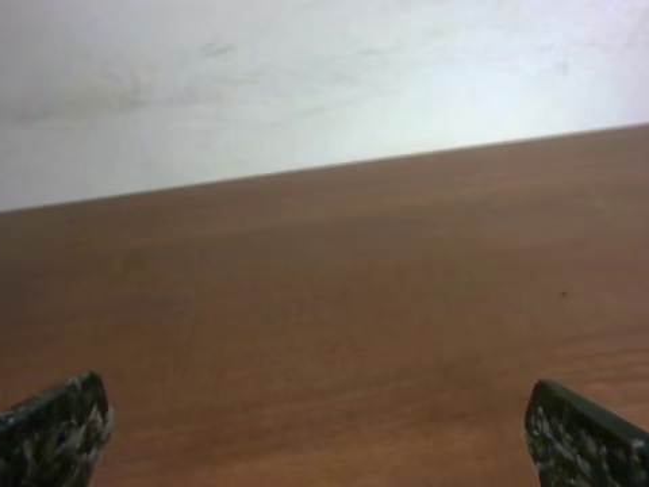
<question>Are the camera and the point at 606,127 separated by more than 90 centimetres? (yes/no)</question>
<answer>No.</answer>
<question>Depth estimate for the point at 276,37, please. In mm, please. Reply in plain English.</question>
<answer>The point at 276,37 is at a depth of 534 millimetres.</answer>
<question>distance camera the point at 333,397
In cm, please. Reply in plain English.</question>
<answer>The depth of the point at 333,397 is 29.7 centimetres.</answer>
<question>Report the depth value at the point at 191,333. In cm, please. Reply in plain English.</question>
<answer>In this image, the depth of the point at 191,333 is roughly 36.4 centimetres.</answer>
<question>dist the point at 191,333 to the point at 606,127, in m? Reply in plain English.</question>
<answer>The direct distance between the point at 191,333 and the point at 606,127 works out to 0.646 metres.</answer>
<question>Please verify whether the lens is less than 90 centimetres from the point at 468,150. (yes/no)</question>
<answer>Yes.</answer>
